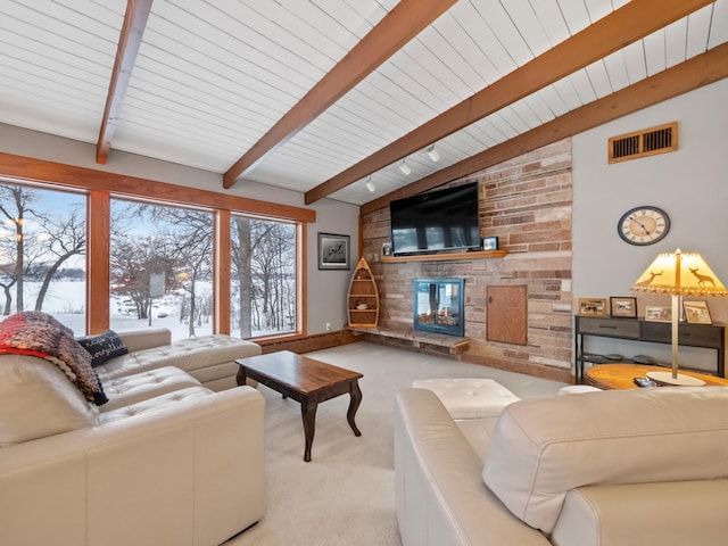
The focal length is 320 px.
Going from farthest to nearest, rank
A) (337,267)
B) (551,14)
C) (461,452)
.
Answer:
(337,267), (551,14), (461,452)

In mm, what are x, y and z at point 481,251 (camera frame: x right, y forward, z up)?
(1492, 4039, 267)

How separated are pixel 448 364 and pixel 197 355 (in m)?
3.02

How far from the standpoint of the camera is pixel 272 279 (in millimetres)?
4656

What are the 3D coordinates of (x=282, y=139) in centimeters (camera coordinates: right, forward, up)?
(-76, 298, 125)

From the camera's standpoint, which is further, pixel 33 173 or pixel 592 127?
pixel 592 127

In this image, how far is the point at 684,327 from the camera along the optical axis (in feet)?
9.09

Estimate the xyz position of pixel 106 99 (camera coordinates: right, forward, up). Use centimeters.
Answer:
(-206, 255, 139)

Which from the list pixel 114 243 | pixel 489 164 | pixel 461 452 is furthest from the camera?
pixel 489 164

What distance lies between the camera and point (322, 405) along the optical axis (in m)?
2.90

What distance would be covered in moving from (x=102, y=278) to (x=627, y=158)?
17.8 ft

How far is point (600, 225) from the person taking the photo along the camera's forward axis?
339 centimetres

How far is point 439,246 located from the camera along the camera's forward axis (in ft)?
14.6

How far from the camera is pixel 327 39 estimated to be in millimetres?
2152

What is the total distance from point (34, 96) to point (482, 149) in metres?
4.35

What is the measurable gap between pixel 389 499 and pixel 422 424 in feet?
2.68

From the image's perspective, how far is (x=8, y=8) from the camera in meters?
1.77

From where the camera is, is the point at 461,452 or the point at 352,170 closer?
the point at 461,452

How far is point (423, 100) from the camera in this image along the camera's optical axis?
2918 millimetres

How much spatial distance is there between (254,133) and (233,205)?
1209 millimetres

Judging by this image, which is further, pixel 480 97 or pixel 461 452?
pixel 480 97

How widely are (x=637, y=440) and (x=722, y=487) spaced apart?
0.64ft

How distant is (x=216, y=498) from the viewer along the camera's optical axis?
1.32 metres
